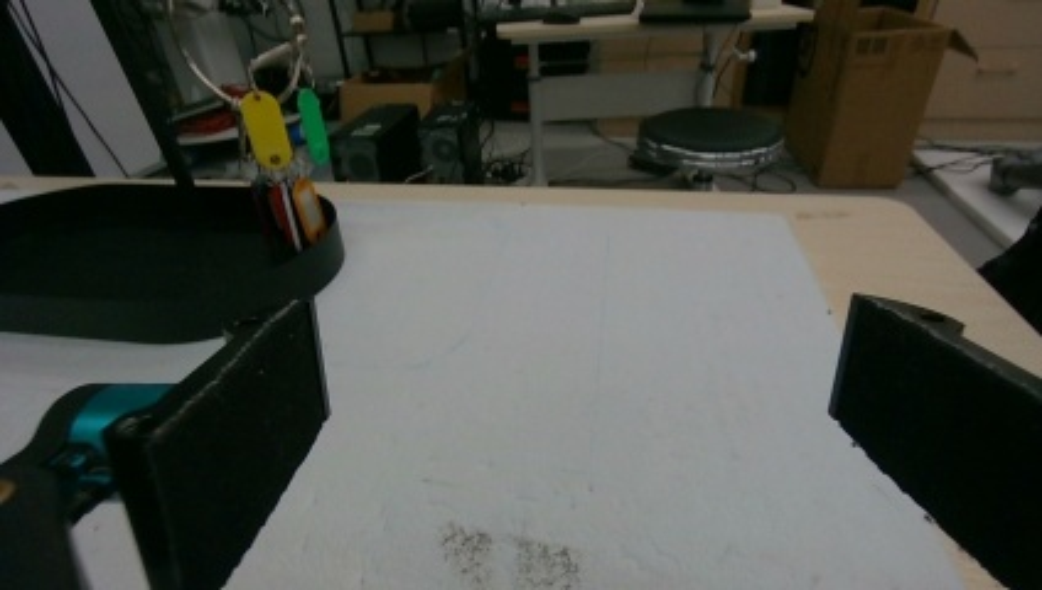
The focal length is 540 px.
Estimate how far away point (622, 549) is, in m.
0.19
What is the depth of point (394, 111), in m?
1.95
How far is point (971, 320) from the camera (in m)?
0.28
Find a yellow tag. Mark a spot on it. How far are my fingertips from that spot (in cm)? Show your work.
Where the fingertips would meet: at (562, 325), depth ≈ 11.2 cm
Yellow tag: at (261, 111), depth ≈ 32.3 cm
Ahead = object depth − fingertip depth = 32.3 − 11.2 = 21.1 cm
Right of the fingertips ≈ -16.6 cm
Down from the fingertips ≈ -11.8 cm
Total distance = √(ahead² + right² + down²) = √(21.1² + (-16.6)² + (-11.8)²) = 29.3 cm
